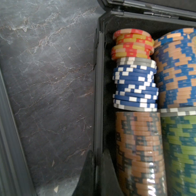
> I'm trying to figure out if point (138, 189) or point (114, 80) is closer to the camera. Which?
point (138, 189)
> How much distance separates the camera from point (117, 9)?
about 11.2 cm
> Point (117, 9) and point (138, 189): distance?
about 15.0 cm
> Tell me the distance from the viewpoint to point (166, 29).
about 12.2 cm
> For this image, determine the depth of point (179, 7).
about 11.7 cm
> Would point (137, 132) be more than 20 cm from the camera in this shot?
no
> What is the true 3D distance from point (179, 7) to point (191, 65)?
about 6.7 cm
